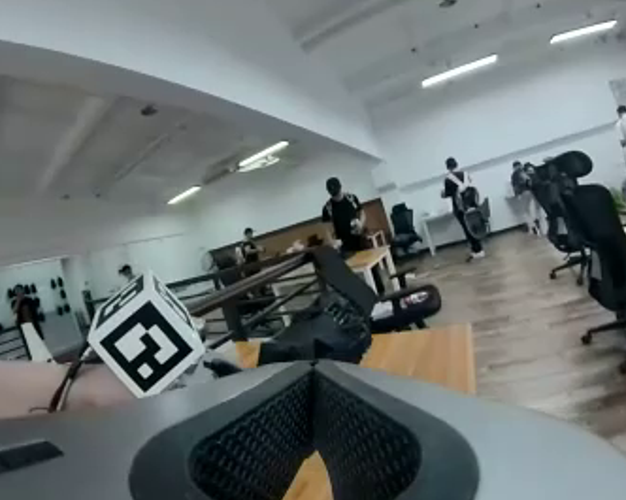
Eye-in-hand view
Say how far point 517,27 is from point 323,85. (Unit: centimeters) 354.2 cm
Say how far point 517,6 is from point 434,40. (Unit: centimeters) 150.7 cm
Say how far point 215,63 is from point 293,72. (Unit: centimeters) 135.6 cm
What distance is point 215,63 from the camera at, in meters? 1.703 m
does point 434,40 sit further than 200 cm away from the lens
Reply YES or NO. YES
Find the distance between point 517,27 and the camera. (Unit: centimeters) 321.0 cm
